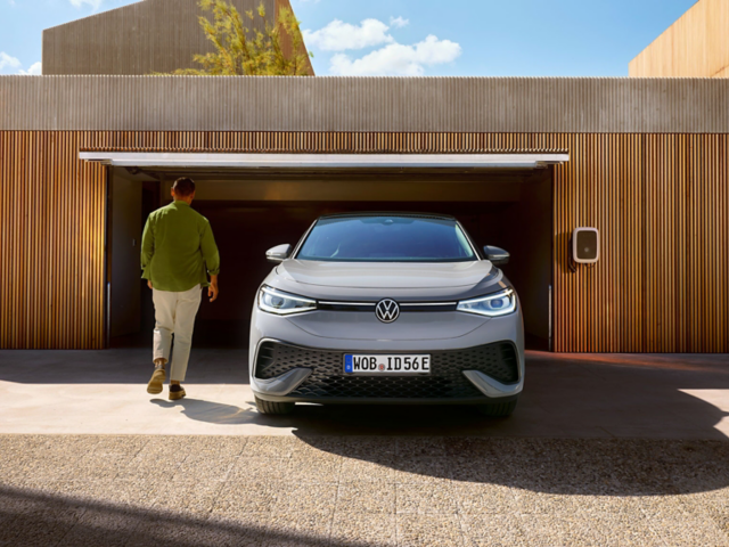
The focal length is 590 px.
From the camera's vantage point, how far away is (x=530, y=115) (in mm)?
7458

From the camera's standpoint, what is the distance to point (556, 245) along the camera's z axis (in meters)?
7.41

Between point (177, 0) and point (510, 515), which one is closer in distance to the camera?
point (510, 515)

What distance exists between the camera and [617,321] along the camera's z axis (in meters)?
7.33

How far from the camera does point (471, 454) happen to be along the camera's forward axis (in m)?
3.25

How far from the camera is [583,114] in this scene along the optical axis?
24.3 ft

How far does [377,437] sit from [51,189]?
5945mm

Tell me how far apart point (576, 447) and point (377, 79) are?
5525 millimetres

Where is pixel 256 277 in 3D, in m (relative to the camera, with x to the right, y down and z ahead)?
(-2.54, 0.09, 14.11)

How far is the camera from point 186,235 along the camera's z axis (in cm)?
457

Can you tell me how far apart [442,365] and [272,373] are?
1.00 m

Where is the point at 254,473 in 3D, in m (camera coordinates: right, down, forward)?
(-0.55, 1.00, 2.98)

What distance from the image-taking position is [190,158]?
6816 millimetres

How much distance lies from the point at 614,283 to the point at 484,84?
300 centimetres

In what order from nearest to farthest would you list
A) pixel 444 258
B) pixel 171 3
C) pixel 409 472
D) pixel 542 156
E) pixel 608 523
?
pixel 608 523 → pixel 409 472 → pixel 444 258 → pixel 542 156 → pixel 171 3

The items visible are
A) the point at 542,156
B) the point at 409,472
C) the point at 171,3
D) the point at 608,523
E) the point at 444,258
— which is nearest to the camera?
the point at 608,523

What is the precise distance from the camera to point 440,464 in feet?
10.2

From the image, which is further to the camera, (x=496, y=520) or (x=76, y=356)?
(x=76, y=356)

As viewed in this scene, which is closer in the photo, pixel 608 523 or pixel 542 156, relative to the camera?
pixel 608 523

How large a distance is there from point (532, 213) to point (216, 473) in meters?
8.43

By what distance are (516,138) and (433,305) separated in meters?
4.72

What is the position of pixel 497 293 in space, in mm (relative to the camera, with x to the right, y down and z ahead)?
(808, 121, 3569)

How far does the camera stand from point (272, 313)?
354 cm
